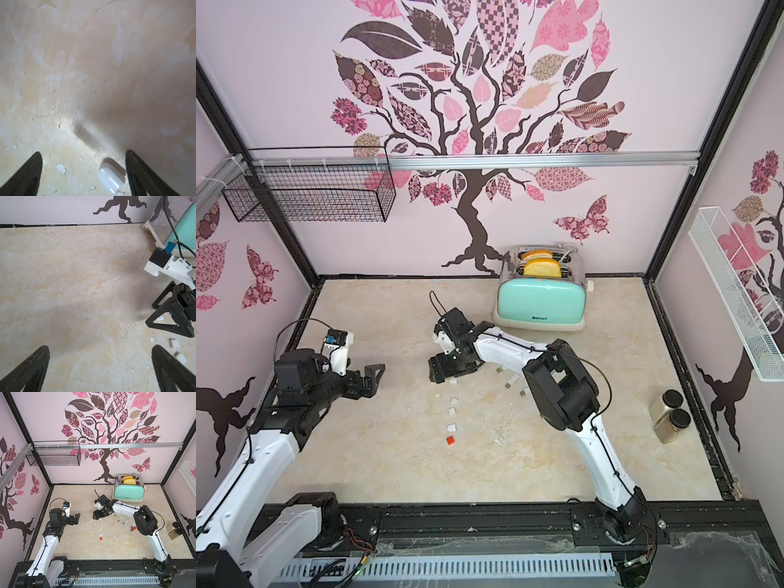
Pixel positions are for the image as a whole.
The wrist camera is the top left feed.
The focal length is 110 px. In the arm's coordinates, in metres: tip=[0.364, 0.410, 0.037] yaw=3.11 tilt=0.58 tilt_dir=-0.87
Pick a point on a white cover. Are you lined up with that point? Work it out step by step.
White cover: pixel (110, 176)
Going straight down, the gripper lands at: (90, 147)
Error right in the picture ~ 0.020 m
Error up in the picture ~ -0.020 m
Picture right, in the arm's axes = (cos(yaw), sin(yaw)) = (cos(3.11), sin(3.11)) = (-1.000, 0.032)
Picture up, in the arm's axes = (-sin(yaw), cos(yaw)) = (-0.032, -1.000)
Move = error right * picture right + error up * picture up = 0.020 * (-1.000, 0.032) + (-0.020) * (-0.032, -1.000) = (-0.019, 0.021) m
Goal = tip + move = (0.364, 0.410) + (-0.019, 0.021) = (0.345, 0.431) m
Length of the move = sqrt((-0.019)**2 + 0.021**2) = 0.028 m
Lined up (within 0.02 m)? 0.028 >= 0.02, so no
